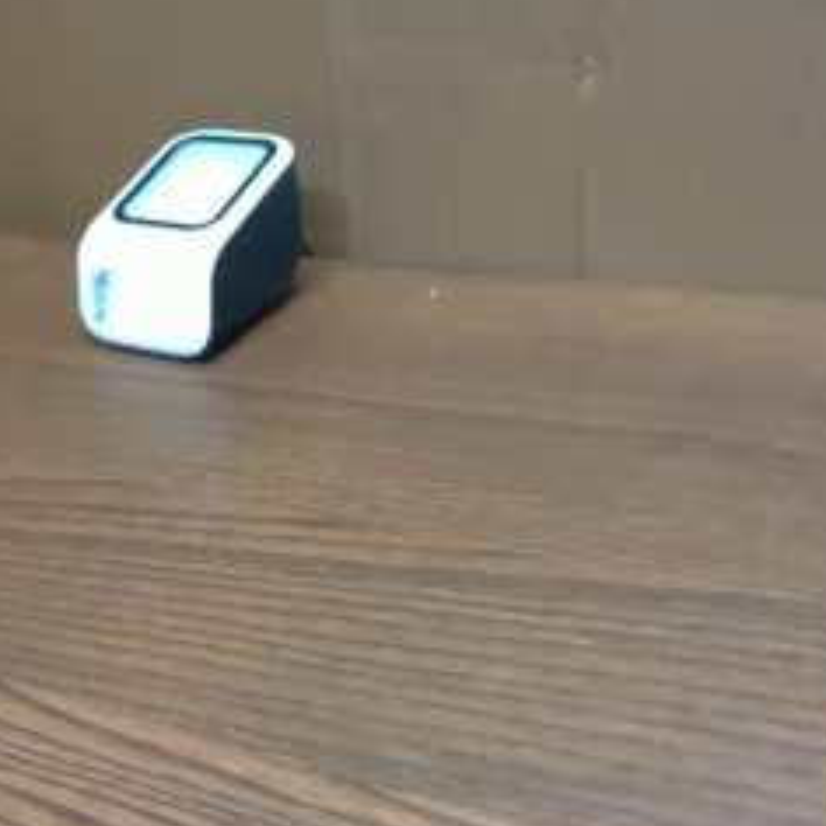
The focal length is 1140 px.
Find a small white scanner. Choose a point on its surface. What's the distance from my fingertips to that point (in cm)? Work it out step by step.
Where the fingertips would meet: pixel (306, 734), depth ≈ 9.5 cm
Small white scanner: pixel (190, 250), depth ≈ 58.2 cm
Forward = object depth − fingertip depth = 58.2 − 9.5 = 48.7 cm
Right of the fingertips ≈ -6.0 cm
Down from the fingertips ≈ -6.9 cm
Distance = √(forward² + right² + down²) = √(48.7² + (-6.0)² + (-6.9)²) = 49.6 cm
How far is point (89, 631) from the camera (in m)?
0.41
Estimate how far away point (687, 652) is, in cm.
36.8
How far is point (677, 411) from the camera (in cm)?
50.3
